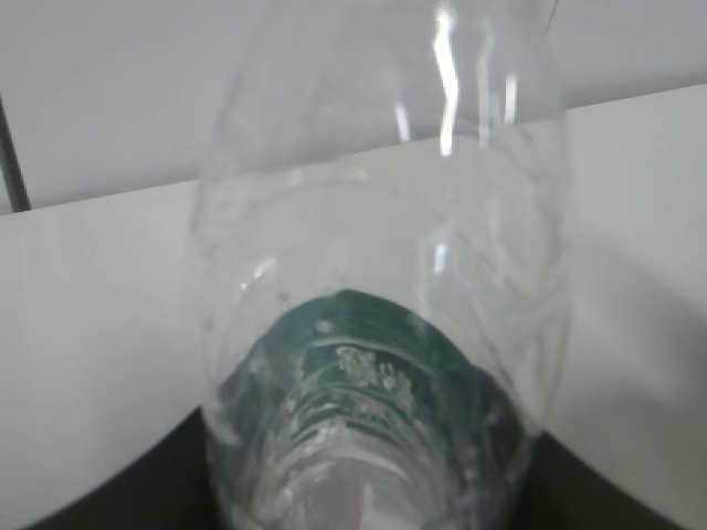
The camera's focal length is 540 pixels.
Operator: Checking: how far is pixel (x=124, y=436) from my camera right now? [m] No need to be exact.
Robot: 0.21
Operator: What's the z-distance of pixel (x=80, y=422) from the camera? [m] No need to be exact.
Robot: 0.21
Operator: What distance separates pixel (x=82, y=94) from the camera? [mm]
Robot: 291
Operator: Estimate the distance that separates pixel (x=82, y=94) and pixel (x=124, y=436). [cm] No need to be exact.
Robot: 18
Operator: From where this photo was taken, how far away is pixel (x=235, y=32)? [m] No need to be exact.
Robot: 0.32
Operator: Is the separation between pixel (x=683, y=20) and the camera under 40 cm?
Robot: no
